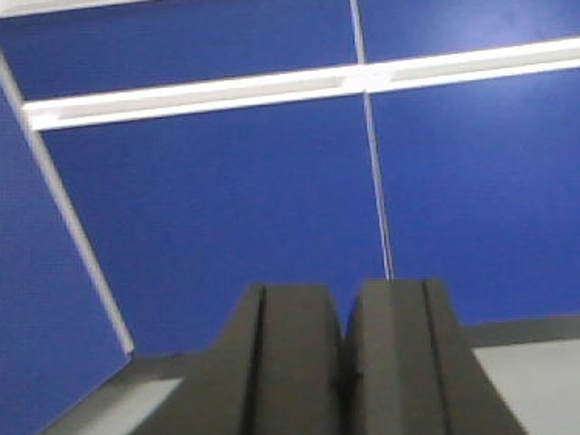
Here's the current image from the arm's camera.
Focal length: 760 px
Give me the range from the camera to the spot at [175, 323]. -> roughly 110.3 centimetres
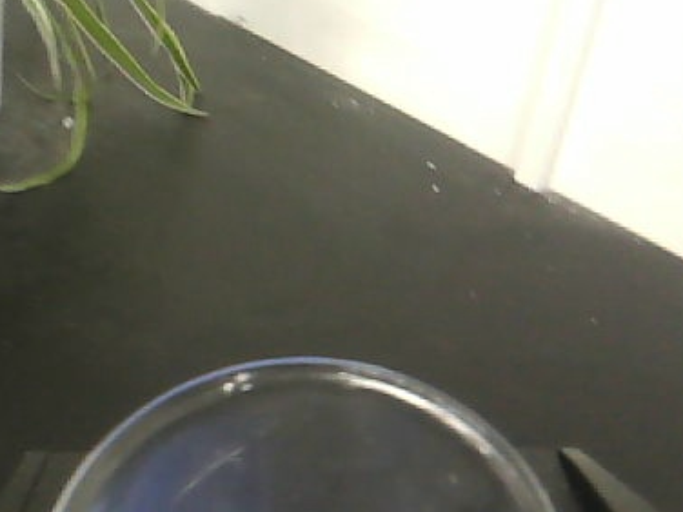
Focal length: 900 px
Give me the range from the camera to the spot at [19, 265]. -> roughly 61.0 centimetres
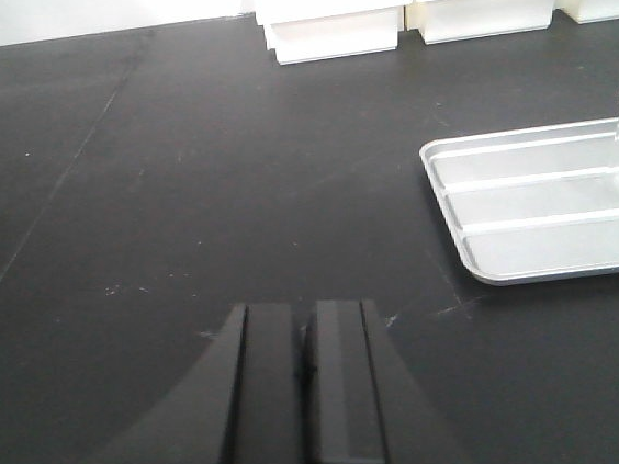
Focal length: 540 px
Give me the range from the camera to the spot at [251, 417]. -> roughly 8.4 centimetres
